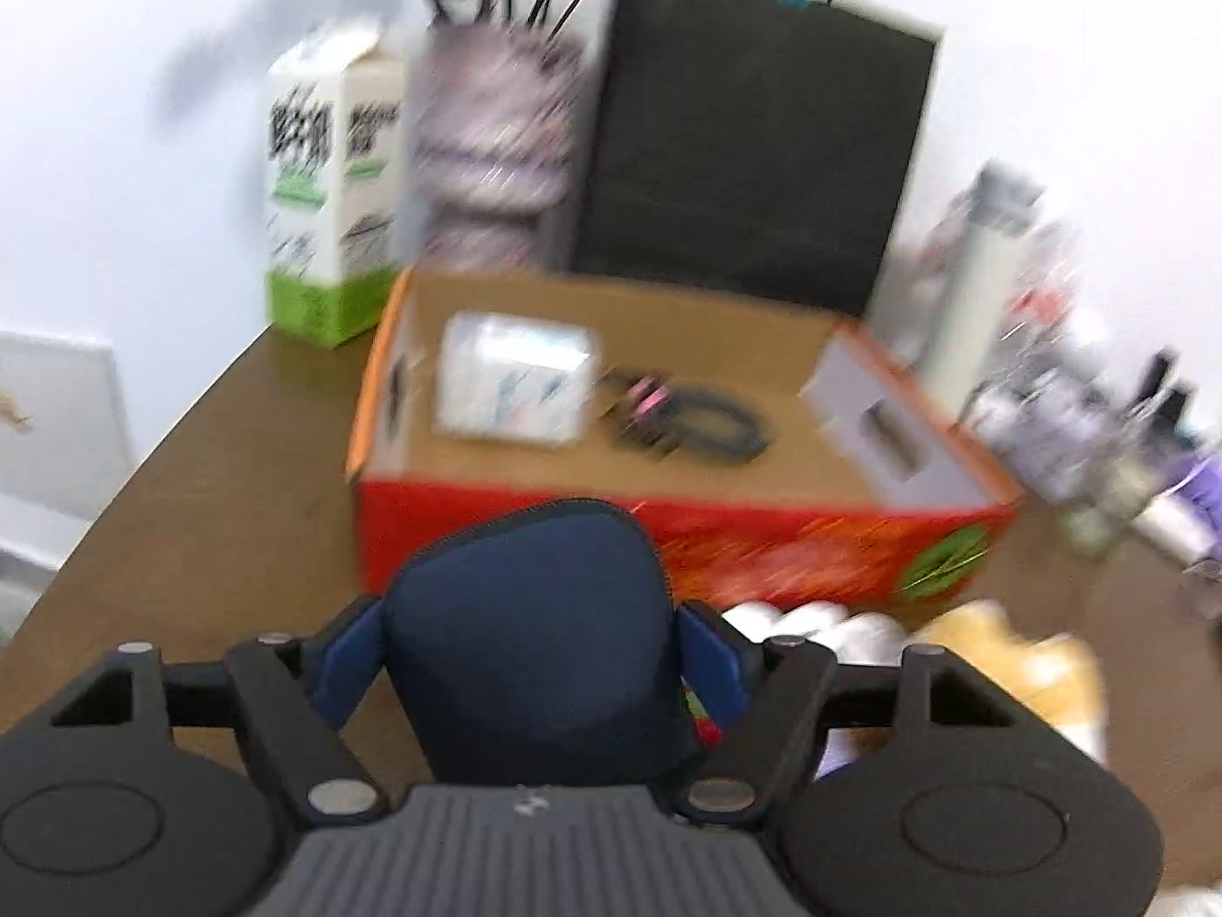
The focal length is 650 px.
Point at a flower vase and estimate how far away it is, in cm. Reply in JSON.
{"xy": [491, 145], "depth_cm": 44.2}
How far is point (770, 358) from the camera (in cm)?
46.8
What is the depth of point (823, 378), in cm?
46.7
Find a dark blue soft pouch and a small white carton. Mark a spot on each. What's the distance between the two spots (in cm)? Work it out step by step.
Dark blue soft pouch: at (525, 589), depth ≈ 12.9 cm
Small white carton: at (517, 379), depth ≈ 34.8 cm
Offset across the image ≈ 6.6 cm
Depth offset = 34.8 - 12.9 = 21.9 cm
Total distance = sqrt(offset across the image^2 + depth offset^2) = sqrt(6.6^2 + 21.9^2) = 22.9 cm
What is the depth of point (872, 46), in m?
0.379
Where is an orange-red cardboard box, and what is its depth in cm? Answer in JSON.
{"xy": [716, 537], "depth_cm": 25.4}
